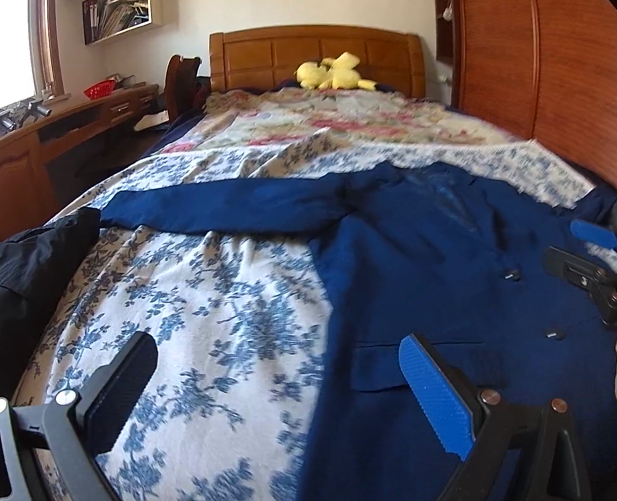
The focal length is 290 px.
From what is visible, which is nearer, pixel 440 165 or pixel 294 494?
pixel 294 494

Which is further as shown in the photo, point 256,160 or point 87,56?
point 87,56

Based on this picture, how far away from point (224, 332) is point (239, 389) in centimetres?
6.3

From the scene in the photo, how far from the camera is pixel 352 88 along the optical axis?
58.91 inches

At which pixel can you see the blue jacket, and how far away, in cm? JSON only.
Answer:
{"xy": [446, 278], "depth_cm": 28.1}

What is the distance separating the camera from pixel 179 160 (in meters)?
0.68

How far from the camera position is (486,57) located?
3.491 feet

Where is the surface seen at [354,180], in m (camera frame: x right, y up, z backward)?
(0.081, 0.122, -0.493)

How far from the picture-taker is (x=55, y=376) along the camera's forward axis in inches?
6.37

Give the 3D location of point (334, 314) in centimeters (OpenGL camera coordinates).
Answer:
(2.1, -5.1, -22.8)

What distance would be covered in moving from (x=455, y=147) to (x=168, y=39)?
1937mm

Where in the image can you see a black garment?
[1, 278]

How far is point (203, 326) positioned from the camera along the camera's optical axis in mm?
237

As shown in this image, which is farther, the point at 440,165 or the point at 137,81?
the point at 137,81

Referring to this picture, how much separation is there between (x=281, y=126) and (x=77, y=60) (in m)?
1.58

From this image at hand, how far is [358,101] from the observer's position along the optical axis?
1.37m

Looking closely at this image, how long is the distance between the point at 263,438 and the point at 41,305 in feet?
0.94

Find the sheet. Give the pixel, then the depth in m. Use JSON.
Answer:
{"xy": [212, 315], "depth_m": 0.253}

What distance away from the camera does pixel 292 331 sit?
0.23 m

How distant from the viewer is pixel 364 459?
13.0 centimetres
